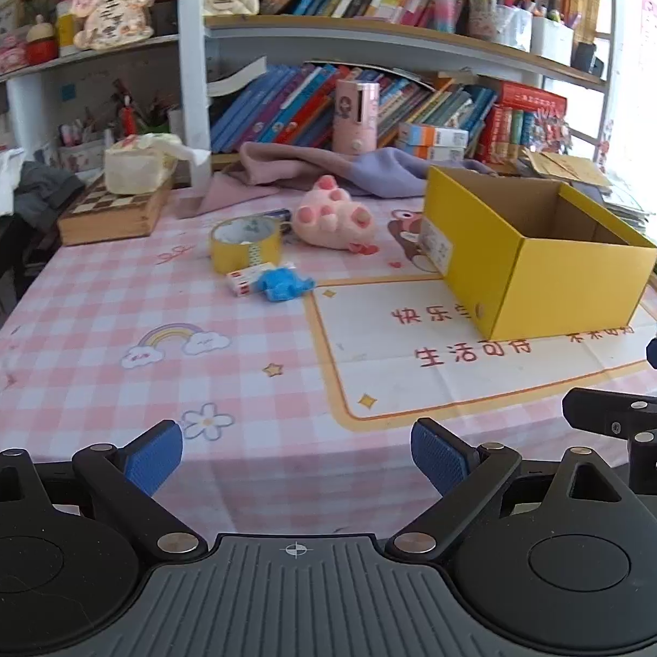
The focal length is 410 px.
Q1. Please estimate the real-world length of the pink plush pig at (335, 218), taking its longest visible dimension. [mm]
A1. It's about 111 millimeters long.

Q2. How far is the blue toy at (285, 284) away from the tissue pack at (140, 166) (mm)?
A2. About 317 millimeters.

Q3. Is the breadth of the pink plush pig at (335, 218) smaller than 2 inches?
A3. No

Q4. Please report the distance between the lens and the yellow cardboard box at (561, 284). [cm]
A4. Roughly 34.1 centimeters.

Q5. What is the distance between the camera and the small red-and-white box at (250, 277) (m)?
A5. Estimated at 0.438 meters.

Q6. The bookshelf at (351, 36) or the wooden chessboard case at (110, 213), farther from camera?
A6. The bookshelf is farther.

